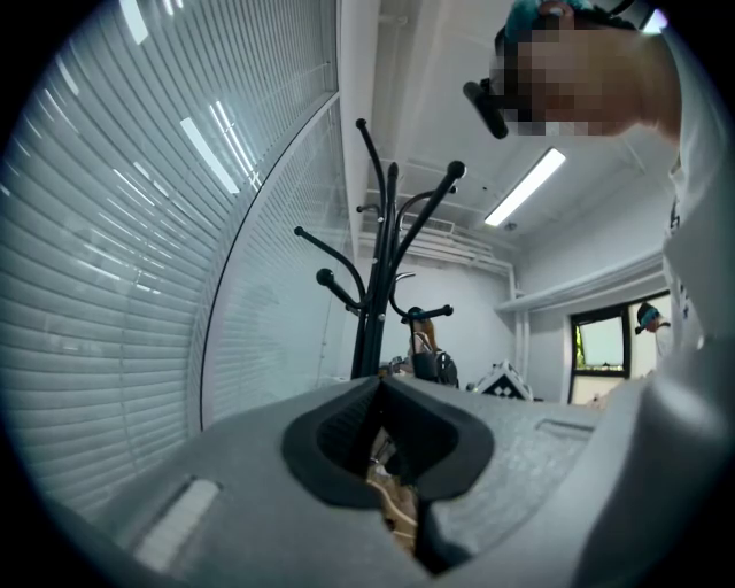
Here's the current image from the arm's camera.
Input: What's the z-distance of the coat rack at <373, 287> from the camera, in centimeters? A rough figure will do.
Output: 31
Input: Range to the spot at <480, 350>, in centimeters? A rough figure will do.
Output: 287
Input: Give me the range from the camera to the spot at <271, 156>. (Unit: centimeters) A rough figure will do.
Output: 41
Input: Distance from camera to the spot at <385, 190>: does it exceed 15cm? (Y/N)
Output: Y.
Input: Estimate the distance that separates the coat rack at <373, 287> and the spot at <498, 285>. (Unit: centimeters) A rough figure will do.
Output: 408
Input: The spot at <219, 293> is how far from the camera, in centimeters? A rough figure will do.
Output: 33
